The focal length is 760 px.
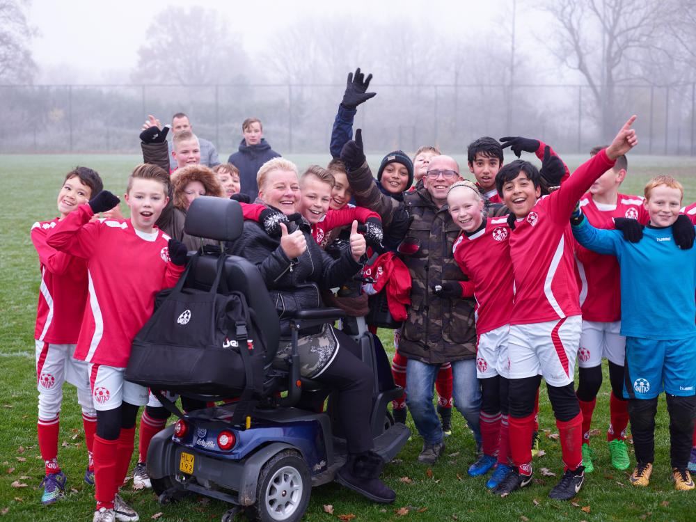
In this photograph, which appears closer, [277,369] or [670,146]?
[277,369]

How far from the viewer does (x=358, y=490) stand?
4.24m

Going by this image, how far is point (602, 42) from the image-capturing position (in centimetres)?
4653

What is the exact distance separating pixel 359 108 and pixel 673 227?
41962mm

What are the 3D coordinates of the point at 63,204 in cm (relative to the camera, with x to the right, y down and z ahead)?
(-162, -32, 431)

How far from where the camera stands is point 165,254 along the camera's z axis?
158 inches

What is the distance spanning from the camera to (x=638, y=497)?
4.33m

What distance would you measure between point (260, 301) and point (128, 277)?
805 mm

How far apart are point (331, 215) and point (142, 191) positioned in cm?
116

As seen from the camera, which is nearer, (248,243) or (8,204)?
(248,243)

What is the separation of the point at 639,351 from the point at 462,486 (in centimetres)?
132

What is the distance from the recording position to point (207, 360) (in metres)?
3.44

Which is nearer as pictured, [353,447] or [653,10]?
[353,447]

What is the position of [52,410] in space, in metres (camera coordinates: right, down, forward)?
(-1.71, 0.86, 4.36)

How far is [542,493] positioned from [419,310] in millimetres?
1303

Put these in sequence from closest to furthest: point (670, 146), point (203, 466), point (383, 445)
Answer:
point (203, 466) < point (383, 445) < point (670, 146)

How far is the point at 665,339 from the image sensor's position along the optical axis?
4324 millimetres

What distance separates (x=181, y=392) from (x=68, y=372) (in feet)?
3.75

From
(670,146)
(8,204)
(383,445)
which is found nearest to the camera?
(383,445)

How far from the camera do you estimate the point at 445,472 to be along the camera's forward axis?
4836 mm

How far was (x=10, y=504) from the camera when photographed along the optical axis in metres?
4.29

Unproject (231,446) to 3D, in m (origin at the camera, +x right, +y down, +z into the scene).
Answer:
(-0.59, 0.93, 3.81)

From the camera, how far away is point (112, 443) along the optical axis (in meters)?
3.94
